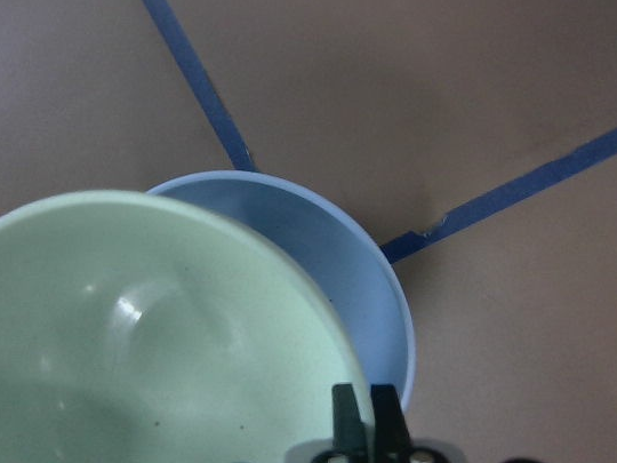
Camera-to-surface at 304,422 range?
1. 0.087 m
2. 0.043 m
3. 0.349 m
4. 0.174 m
4. 0.174 m

distance the surface at 416,456 and the surface at 557,330
1. 0.151 m
2. 0.304 m
3. 0.075 m
4. 0.037 m
1. 0.151 m

Depth of the surface at 349,117 from the viewer?
1. 0.062 m
2. 0.235 m
3. 0.120 m
2. 0.235 m

